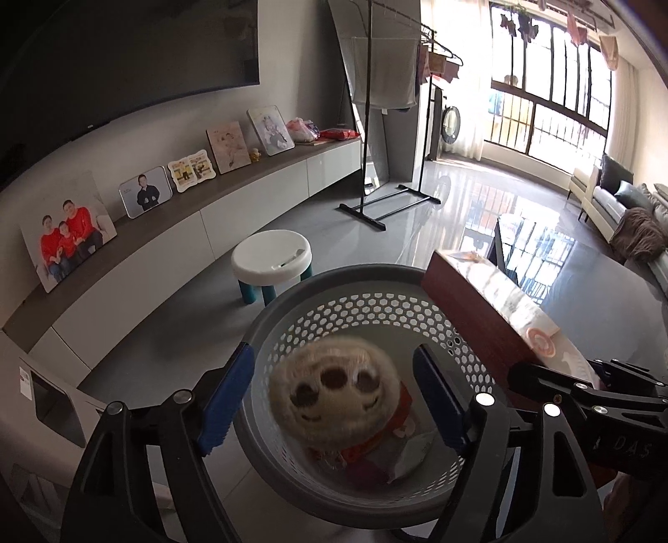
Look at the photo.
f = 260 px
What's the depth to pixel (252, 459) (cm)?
14.1 cm
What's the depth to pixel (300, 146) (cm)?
111.4 cm
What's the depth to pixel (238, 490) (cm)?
41.1 cm
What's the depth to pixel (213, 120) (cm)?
81.2 cm
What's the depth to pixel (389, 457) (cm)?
32.8 cm
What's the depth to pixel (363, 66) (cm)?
85.6 cm
